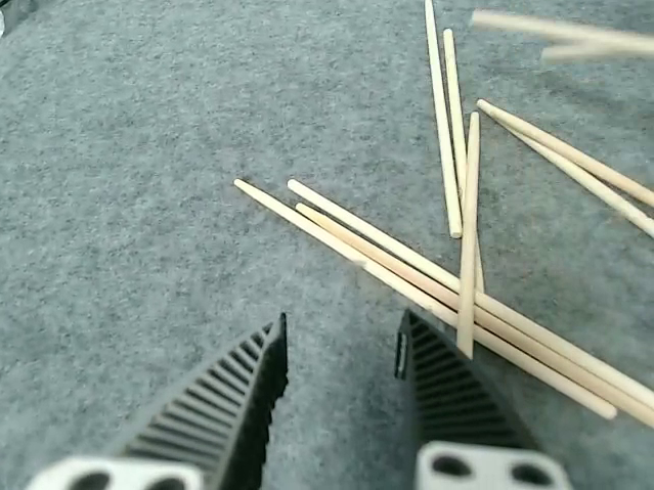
1. How much distance separates the camera from the surface at x=492, y=195, in cm?
22.4cm
2. How much distance separates the camera from the surface at x=68, y=397, in cm?
19.8cm
3. How much distance separates the camera from the surface at x=138, y=397, in cm?
19.4cm
4. How much distance separates the camera from the surface at x=219, y=461, in cm?
7.9cm
